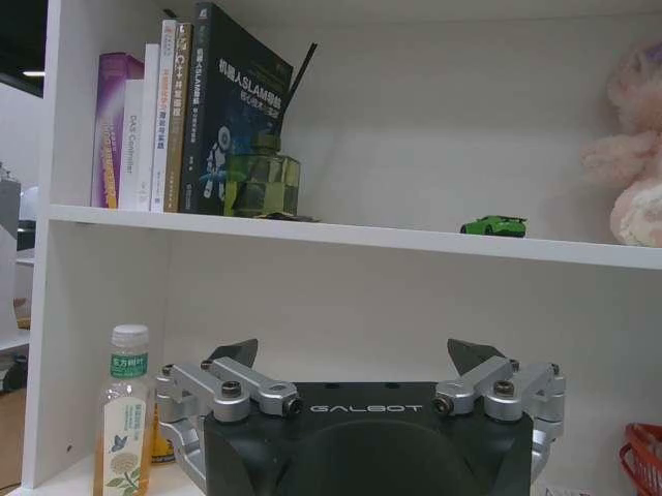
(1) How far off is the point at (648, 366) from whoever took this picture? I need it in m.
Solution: 0.540 metres
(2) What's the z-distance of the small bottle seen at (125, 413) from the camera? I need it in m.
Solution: 0.461 metres
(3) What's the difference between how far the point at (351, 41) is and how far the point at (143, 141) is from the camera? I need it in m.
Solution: 0.123 metres
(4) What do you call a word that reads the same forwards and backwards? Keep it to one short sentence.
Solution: It is called a palindrome.
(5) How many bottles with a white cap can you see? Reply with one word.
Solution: One
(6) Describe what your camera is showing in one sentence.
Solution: A white shelf unit holds books, a green glass container, a small green toy car and something pink and fluffy on the upper level, with a bottled drink on the level below and a black gripper in front.
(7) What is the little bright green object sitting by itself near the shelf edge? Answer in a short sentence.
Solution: It is a toy car.
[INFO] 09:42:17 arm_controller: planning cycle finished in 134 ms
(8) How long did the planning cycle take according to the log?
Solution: It took 134 ms.
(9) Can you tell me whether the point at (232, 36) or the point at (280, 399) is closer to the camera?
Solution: the point at (280, 399)
